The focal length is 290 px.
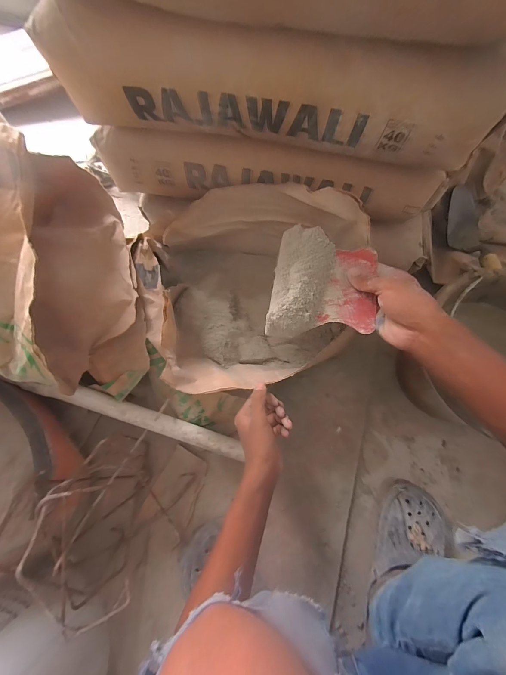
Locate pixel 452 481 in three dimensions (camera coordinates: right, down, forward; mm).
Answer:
(386, 279, 559)

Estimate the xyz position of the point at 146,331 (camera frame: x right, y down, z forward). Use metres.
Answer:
(-0.176, -0.010, 0.477)

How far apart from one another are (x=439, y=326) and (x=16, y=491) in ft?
1.80

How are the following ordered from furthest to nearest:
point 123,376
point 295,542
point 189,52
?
point 295,542 → point 123,376 → point 189,52

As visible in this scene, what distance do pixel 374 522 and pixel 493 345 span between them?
0.40 m

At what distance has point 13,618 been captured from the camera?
0.36 meters

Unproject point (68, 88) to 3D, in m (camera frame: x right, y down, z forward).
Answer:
(-0.252, -0.340, 0.394)

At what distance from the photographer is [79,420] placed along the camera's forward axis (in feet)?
1.78

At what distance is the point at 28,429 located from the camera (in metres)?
0.42

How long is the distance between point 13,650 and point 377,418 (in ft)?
2.04

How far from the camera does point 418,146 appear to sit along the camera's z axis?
38.7cm

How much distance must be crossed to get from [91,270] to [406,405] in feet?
2.09

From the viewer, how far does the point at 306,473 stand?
0.56 metres

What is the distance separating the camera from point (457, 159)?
1.384 feet

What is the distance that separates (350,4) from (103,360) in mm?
518

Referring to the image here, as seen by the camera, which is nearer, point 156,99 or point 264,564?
point 156,99

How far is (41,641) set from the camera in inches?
13.93

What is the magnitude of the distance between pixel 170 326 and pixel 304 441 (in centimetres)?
34.7

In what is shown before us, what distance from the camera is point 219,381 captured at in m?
0.46

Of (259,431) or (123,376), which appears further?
(123,376)

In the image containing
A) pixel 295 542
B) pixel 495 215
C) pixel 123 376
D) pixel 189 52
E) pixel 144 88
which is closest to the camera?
pixel 189 52

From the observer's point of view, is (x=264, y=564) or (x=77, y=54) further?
(x=264, y=564)

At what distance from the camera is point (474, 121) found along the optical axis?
0.36 m
